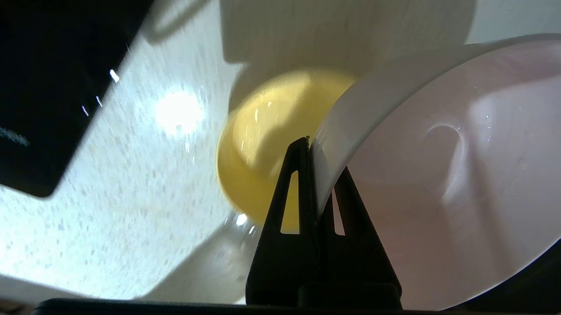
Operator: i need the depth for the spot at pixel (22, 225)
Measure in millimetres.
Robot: Roughly 226 mm.
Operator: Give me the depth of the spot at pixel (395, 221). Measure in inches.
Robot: About 6.4 in from the camera.
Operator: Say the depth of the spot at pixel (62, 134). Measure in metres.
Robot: Around 0.197 m.
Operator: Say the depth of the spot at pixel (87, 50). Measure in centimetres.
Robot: Close to 17.6 cm.
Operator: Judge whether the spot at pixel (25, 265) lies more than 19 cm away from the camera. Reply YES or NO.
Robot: YES.
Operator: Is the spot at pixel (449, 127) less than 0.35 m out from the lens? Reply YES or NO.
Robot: YES.
